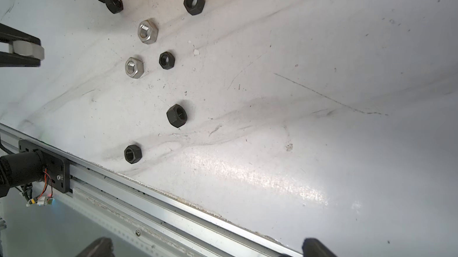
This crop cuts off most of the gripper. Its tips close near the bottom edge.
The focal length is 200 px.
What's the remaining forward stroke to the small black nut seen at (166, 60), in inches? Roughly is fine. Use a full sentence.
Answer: The along-axis distance from the fingertips to the small black nut seen at (166, 60) works out to 8 in.
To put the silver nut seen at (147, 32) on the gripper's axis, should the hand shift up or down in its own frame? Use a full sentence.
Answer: In gripper coordinates, pointing straight at the silver nut seen at (147, 32) requires the gripper to move up.
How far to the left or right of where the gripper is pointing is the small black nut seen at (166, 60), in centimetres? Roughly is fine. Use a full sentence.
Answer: Taken left-right from the claw, the small black nut seen at (166, 60) is located 6 cm left.
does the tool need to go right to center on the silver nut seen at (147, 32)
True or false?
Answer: false
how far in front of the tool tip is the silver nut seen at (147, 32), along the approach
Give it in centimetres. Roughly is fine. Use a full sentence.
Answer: Ignoring sideways offset, the silver nut seen at (147, 32) is ahead of the fingertips along the gripper's axis by 23 cm.
